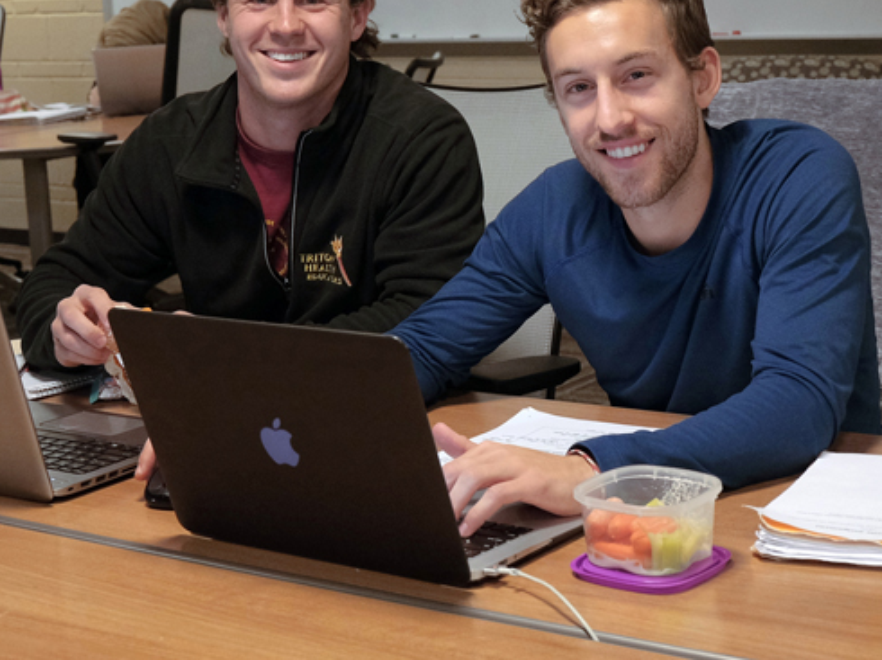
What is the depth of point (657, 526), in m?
1.03
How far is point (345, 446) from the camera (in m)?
1.06
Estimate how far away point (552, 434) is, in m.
1.43
